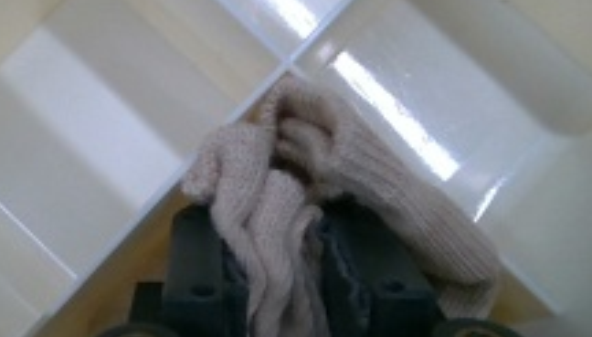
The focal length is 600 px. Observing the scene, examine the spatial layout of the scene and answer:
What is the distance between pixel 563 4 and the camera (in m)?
0.140

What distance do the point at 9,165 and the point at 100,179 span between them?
0.021m

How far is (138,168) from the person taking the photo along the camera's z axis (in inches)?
5.34

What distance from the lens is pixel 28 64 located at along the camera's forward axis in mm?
136

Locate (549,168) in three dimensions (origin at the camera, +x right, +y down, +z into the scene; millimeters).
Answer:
(58, 0, 147)

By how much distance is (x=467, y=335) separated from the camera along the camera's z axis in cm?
6.9

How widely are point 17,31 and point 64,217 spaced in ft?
0.144

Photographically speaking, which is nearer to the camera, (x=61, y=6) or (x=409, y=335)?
(x=409, y=335)

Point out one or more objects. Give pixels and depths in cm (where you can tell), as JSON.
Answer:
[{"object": "beige knitted sock", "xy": [352, 171]}, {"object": "divider", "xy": [53, 86], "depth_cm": 13.6}]

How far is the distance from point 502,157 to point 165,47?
0.272 feet

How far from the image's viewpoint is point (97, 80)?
137 mm

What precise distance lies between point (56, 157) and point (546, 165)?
11.4cm

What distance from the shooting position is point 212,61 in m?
0.128

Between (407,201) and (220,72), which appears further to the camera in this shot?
(220,72)

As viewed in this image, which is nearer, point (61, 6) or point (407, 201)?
point (407, 201)

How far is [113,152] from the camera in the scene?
5.33 inches

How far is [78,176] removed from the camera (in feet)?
0.438

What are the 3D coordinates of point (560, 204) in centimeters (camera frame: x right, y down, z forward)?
(5.7, 0.8, 13.8)
